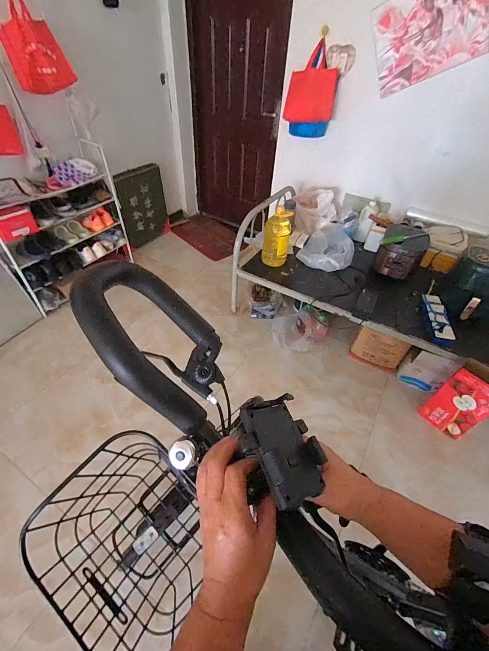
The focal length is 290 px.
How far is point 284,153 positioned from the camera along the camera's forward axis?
7.406 feet

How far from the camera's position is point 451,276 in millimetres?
1679

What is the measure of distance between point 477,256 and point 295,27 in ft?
5.612

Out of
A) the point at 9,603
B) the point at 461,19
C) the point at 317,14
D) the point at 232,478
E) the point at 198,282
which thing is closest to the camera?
the point at 232,478

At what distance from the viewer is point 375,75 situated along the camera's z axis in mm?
1697

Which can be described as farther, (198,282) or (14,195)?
(198,282)

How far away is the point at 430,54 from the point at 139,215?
7.216ft

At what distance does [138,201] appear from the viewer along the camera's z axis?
2.433 metres

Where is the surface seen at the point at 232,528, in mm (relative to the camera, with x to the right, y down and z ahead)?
(-11, 183, 262)

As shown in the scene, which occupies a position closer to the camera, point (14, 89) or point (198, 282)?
point (14, 89)

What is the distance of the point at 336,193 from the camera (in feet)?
7.510

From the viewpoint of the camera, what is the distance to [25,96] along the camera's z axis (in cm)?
155.3

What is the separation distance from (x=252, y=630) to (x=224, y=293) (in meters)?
1.850

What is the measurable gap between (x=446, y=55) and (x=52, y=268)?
2.538 metres

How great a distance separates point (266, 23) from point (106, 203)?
1.653 meters

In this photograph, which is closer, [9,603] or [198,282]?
[9,603]

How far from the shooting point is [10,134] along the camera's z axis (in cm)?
157.2

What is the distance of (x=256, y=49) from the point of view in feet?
6.925

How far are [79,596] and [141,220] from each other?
257.3 cm

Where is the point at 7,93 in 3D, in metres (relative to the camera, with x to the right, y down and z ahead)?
(-1.224, -1.202, 1.501)

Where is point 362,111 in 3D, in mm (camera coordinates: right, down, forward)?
(752, -1368, 1856)

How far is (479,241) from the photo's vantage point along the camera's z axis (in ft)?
6.552

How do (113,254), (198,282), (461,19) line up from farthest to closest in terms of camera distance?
(198,282)
(113,254)
(461,19)
